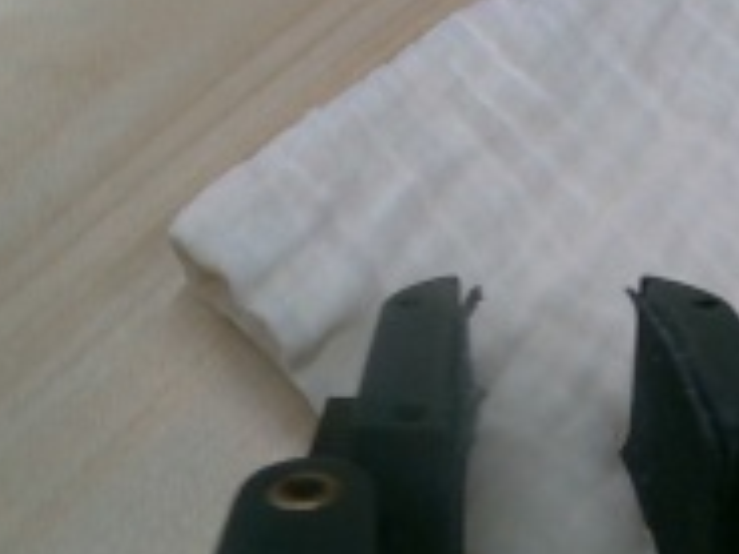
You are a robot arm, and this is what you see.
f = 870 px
Where along the depth axis is pixel (708, 471), counting from the camera?

7.0 centimetres.

Quick one: depth of pixel (182, 102)?

14.1 centimetres.

Estimate the distance that separates pixel (251, 507) and pixel (182, 102).

8.8 centimetres.

